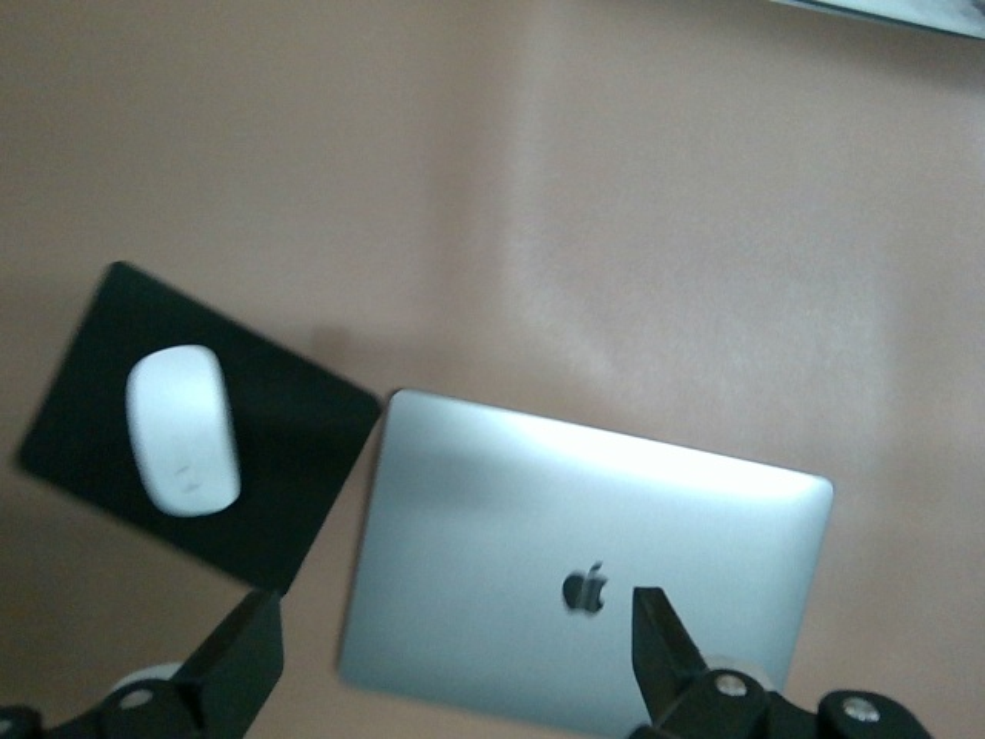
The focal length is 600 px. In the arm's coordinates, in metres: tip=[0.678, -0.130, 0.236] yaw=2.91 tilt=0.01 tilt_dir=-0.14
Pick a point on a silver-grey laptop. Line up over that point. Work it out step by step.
Silver-grey laptop: pixel (517, 527)
Where the gripper would land: (485, 438)
Error right in the picture ≈ 0.021 m
Error up in the picture ≈ -0.061 m
Picture right, in the arm's axes = (cos(yaw), sin(yaw)) = (cos(2.91), sin(2.91)) = (-0.973, 0.230)
Picture up, in the arm's axes = (-sin(yaw), cos(yaw)) = (-0.230, -0.973)
Move = error right × picture right + error up × picture up = 0.021 × (-0.973, 0.230) + (-0.061) × (-0.230, -0.973) = (-0.006, 0.064) m
New position = tip + move = (0.678, -0.130) + (-0.006, 0.064) = (0.672, -0.066) m
Length of the move = √((-0.006)² + 0.064²) = 0.064 m
Lined up already (within 0.02 m)? 0.064 ≥ 0.02, so no
